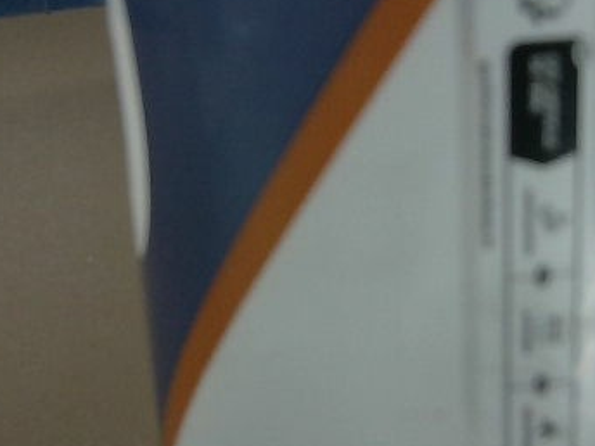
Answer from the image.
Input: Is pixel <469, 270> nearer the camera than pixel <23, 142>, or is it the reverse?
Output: pixel <469, 270>
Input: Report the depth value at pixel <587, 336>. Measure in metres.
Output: 0.088 m
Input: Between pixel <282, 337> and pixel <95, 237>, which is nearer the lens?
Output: pixel <282, 337>
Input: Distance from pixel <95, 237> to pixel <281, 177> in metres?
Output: 0.120 m
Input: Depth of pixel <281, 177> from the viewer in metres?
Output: 0.082 m
